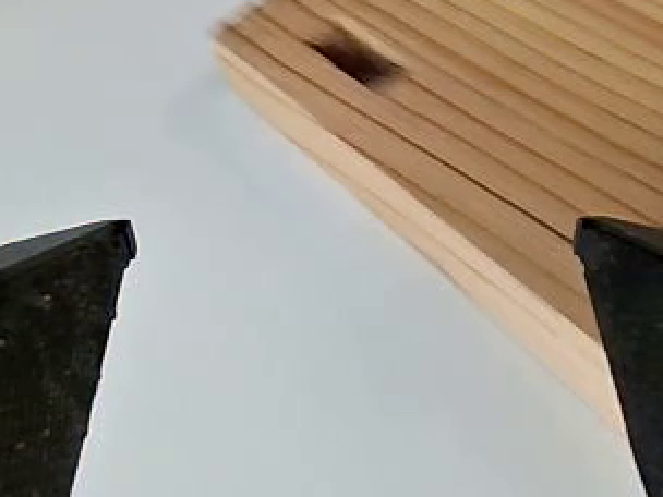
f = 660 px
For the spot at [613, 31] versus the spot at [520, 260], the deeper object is the spot at [613, 31].
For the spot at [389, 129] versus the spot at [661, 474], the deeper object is the spot at [389, 129].
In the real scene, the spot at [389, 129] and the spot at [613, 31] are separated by 6.9 centimetres, point to point.
